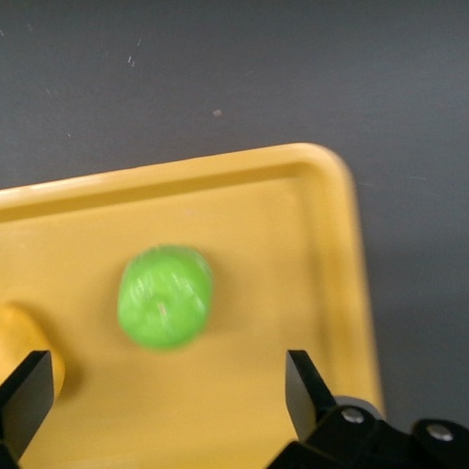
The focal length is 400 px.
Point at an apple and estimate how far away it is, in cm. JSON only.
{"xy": [163, 296], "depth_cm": 25.1}
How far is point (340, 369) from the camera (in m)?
0.322
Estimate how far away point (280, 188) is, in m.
0.328
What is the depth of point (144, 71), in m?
0.325
